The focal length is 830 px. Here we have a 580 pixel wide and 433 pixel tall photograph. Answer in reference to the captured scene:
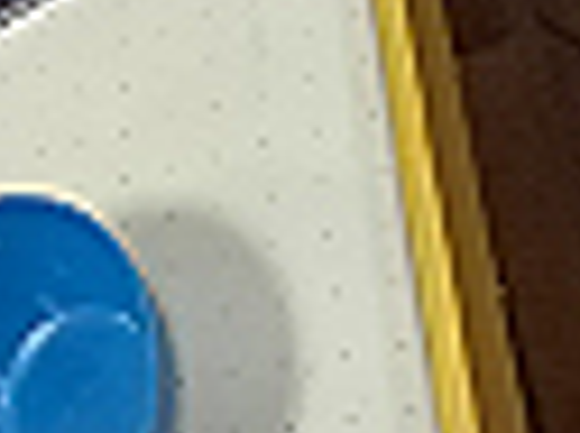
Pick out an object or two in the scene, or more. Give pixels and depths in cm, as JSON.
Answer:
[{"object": "blue bowl", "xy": [4, 400], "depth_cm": 37.1}, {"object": "gaming table", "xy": [299, 105], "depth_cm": 35.4}]

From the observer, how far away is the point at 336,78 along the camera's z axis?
350 millimetres

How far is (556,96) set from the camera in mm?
1088

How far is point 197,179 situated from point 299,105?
2.16 inches

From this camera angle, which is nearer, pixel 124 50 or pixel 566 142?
pixel 124 50

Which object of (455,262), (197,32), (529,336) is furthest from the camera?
(529,336)

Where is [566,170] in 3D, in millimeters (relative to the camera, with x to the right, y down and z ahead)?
(356, -60, 1062)

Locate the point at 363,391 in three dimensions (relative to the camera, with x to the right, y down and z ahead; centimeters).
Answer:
(2.8, 6.5, 31.1)

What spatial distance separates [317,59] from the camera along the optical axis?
357 millimetres

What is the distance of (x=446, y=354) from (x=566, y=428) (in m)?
0.786

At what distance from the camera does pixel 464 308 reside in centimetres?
30.0

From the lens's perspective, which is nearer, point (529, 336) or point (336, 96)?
point (336, 96)

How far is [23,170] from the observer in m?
0.407

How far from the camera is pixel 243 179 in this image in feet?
1.166

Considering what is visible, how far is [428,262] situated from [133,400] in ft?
0.451

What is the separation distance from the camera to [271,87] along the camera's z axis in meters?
0.363

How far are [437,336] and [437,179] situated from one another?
0.060 meters

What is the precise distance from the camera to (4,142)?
416 mm
